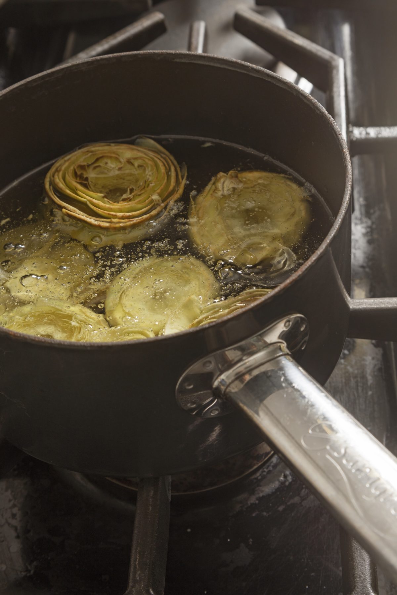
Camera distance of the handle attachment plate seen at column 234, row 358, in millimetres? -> Approximately 359 millimetres.
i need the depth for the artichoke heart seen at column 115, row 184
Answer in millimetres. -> Approximately 493 millimetres.
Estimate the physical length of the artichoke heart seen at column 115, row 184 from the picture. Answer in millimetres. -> Approximately 78 millimetres.
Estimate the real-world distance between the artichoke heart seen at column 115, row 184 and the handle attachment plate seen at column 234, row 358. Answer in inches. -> Approximately 6.8 inches.
